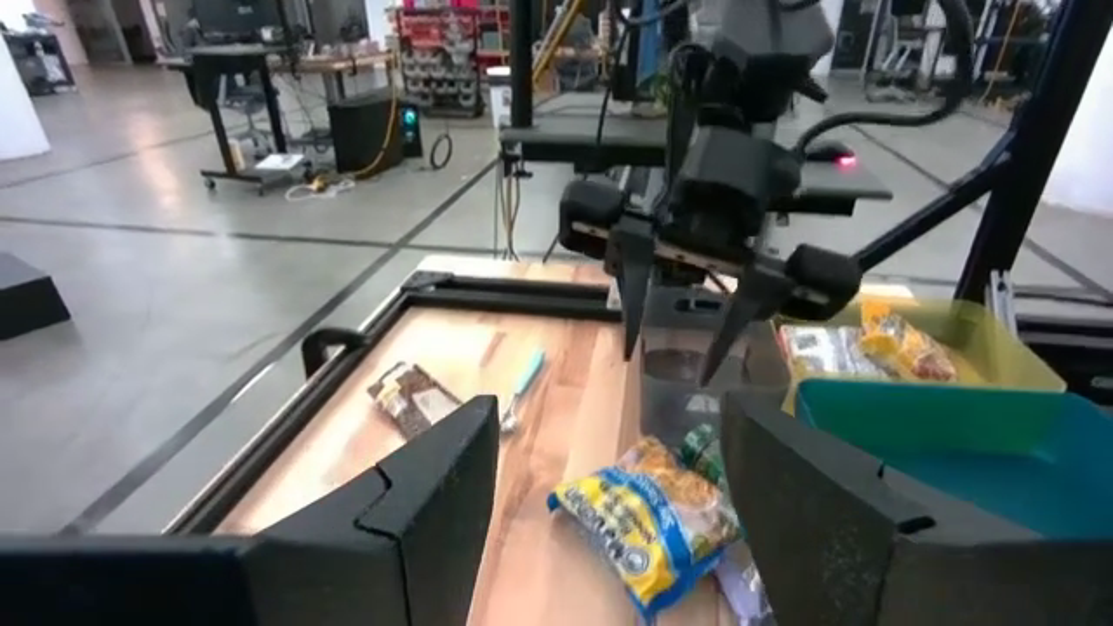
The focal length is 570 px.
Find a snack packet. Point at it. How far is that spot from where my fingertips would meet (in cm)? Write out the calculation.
Where the fingertips would meet: at (613, 417), depth ~ 11.0 cm
Snack packet: at (651, 512), depth ~ 42.2 cm
Ahead = object depth - fingertip depth = 42.2 - 11.0 = 31.2 cm
Right of the fingertips ~ 5.7 cm
Down from the fingertips ~ 12.6 cm
Distance = sqrt(ahead**2 + right**2 + down**2) = sqrt(31.2**2 + 5.7**2 + 12.6**2) = 34.1 cm
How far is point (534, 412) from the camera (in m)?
0.591
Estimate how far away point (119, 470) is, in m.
1.708
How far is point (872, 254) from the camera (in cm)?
66.6
